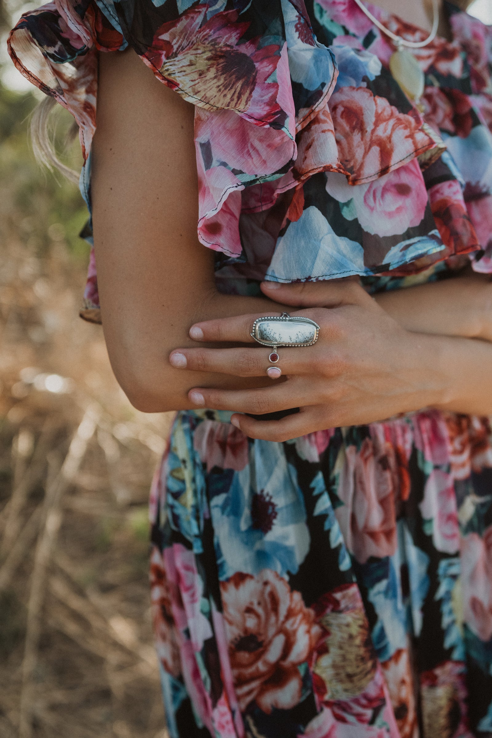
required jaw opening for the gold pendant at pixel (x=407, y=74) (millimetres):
20
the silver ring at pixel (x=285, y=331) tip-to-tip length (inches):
1.7
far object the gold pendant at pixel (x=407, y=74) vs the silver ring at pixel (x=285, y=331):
gold pendant
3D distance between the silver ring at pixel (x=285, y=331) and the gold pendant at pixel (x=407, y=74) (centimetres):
23.1
